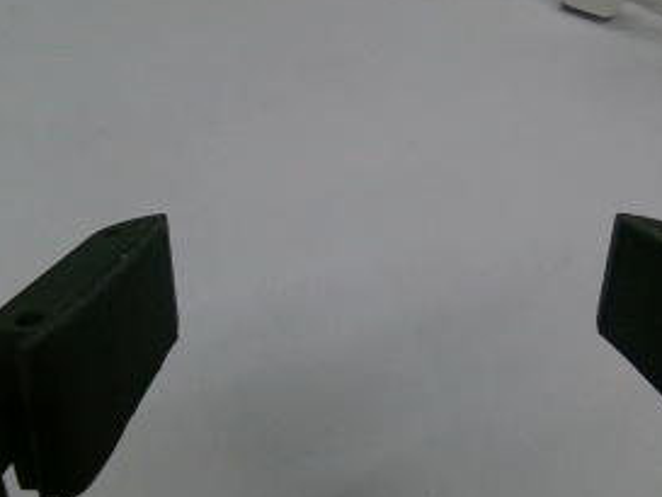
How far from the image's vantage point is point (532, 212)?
0.684 ft

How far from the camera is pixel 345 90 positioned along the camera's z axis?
25.1cm

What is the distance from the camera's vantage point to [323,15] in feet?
0.962

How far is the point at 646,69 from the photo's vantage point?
279mm

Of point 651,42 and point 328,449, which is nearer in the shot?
point 328,449

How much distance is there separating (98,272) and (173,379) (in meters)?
0.088

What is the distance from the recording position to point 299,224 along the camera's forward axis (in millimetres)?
198

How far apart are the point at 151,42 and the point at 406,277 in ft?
0.601

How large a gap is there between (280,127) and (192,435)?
0.135 metres

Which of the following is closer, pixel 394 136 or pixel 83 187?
pixel 83 187

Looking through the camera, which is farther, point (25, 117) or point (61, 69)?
point (61, 69)

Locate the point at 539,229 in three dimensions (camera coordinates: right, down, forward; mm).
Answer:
(82, -8, 203)

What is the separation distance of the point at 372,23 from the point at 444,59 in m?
0.049

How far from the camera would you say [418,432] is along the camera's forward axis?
6.00 inches

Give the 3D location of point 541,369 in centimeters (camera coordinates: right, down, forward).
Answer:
(6.8, 3.9, 16.6)

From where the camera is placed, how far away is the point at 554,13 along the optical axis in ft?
1.022

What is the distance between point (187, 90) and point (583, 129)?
0.186 metres

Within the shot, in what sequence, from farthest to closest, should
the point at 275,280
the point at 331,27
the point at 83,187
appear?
1. the point at 331,27
2. the point at 83,187
3. the point at 275,280

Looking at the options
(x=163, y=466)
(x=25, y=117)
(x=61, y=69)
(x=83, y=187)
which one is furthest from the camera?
(x=61, y=69)

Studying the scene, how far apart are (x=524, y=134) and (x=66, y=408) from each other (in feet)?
0.731

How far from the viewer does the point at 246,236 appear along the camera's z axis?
19.3 centimetres

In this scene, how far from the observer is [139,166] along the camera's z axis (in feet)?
0.699

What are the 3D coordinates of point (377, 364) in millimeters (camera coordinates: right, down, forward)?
(15, 36, 165)
